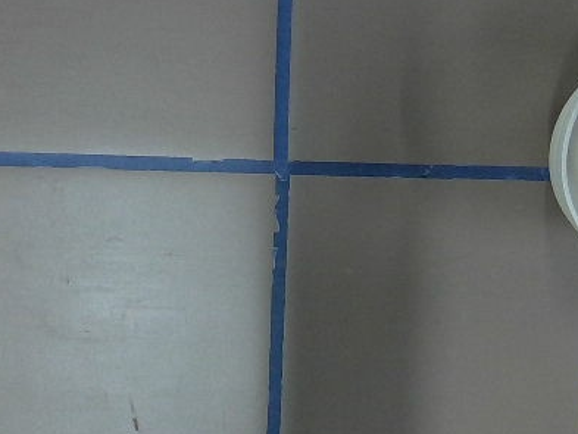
Give the depth of point <497, 318> relative to the camera. Report lengths in cm.

51.3

Point <550, 31> is how far from the camera in cm?

47.2

How far apart, point to point, are point <330, 47> and point <244, 317> in cm?

20.1

Please tell me the depth of point <383, 269> as seen from the camera. Report lengths in cm.

50.2

How far is it from point <497, 318> over to point <49, 197> in cm?

33.7

